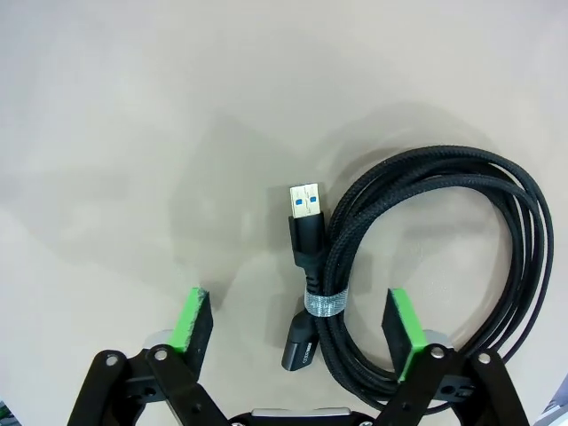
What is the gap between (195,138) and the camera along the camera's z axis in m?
0.124

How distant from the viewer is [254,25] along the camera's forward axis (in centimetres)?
11.0

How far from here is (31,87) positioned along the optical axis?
0.356 feet

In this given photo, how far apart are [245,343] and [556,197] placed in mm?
202

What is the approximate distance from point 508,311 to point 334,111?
0.519 feet

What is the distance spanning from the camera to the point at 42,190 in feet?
0.413

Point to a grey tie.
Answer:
[326, 304]

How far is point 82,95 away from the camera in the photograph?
0.372 ft

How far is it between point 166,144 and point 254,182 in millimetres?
41

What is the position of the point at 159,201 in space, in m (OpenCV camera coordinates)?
(-0.055, -0.008, 0.132)

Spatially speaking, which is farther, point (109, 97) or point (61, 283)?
point (61, 283)

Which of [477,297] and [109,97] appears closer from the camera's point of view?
[109,97]

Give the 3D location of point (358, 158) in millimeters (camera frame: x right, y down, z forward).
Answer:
(31, -26, 131)

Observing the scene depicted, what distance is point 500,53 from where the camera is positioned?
116 millimetres

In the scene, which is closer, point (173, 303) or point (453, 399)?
point (453, 399)

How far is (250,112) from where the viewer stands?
12.2 centimetres

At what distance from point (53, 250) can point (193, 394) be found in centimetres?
11.8

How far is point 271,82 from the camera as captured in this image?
11.9 centimetres
